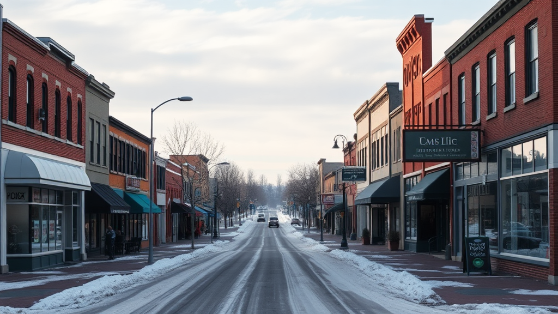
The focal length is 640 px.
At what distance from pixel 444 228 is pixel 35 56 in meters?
22.6

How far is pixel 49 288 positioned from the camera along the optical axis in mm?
19422

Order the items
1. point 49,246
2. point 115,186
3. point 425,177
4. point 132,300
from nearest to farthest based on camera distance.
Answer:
point 132,300
point 49,246
point 425,177
point 115,186

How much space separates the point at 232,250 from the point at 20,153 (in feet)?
75.5

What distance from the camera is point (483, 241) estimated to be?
21.9 m

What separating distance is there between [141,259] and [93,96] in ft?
32.7

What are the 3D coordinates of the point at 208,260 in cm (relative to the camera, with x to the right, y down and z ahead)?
(-370, 546, 3394)

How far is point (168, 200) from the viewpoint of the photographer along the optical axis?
61.2 metres

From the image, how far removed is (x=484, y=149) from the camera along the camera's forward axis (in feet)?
82.9

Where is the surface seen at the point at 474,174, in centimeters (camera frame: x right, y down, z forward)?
(815, 71, 2672)

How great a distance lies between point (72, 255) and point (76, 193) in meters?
3.17

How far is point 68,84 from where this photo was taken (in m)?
31.7

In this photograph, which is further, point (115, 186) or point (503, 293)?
point (115, 186)

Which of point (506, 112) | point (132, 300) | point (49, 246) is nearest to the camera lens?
point (132, 300)

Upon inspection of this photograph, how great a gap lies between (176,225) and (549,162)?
50.4 metres

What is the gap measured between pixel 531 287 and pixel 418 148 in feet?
28.9

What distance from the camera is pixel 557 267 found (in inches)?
733

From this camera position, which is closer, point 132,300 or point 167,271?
point 132,300

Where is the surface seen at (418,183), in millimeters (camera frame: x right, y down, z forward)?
(7611, 1475, 35094)

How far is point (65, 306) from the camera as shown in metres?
15.9

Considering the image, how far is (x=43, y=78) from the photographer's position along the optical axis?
92.1 ft

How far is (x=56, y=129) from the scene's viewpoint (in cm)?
3009
